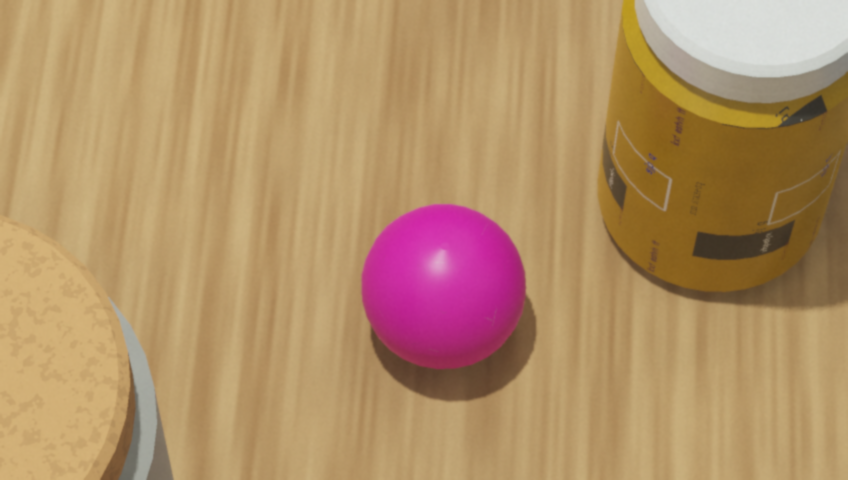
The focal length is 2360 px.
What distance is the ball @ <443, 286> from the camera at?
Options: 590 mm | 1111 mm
590 mm

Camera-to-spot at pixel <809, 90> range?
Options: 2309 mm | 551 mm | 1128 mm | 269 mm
551 mm

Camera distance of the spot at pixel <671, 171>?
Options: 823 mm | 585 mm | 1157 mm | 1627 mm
585 mm

